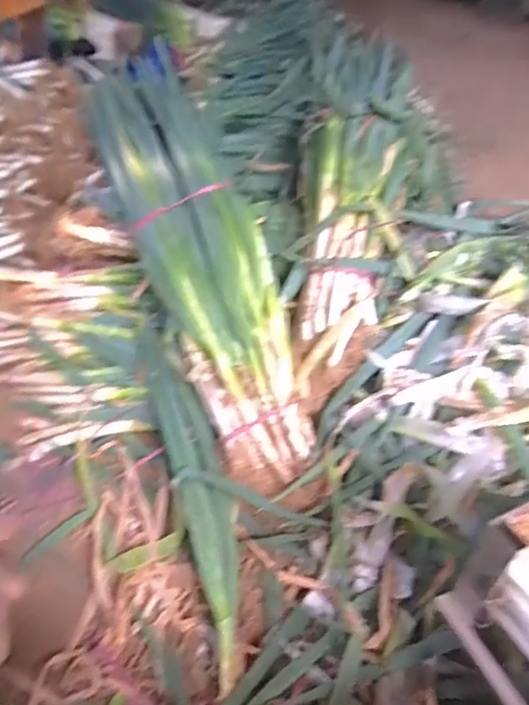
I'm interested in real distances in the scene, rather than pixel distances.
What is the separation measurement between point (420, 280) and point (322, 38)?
0.826 metres

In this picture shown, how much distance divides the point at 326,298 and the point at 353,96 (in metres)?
0.552

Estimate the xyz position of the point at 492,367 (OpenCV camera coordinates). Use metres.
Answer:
(0.454, 0.030, 0.945)

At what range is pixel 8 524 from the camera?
904 millimetres

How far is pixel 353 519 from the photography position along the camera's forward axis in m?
0.842

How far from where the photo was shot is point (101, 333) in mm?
1137

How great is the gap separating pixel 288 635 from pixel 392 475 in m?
0.316

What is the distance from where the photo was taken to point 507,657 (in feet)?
2.337

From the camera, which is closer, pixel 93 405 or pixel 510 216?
pixel 93 405

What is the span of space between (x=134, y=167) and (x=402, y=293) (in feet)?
2.148

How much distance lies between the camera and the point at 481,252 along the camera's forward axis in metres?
1.154

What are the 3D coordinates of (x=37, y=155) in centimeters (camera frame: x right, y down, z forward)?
(-89.0, -77.0, 185.9)

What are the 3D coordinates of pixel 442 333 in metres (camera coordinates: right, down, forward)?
(0.386, -0.041, 1.029)

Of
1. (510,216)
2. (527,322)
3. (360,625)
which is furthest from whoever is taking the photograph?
(510,216)

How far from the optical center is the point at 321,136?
1.141 metres

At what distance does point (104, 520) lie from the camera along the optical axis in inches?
35.80

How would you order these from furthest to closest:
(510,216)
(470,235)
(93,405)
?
(510,216) > (470,235) > (93,405)

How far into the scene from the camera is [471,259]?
1.148 m

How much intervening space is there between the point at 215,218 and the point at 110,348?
414 mm

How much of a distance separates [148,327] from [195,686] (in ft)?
2.213

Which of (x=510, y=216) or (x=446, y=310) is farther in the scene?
(x=510, y=216)

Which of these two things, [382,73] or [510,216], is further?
[510,216]

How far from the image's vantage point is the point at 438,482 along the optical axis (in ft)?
2.822
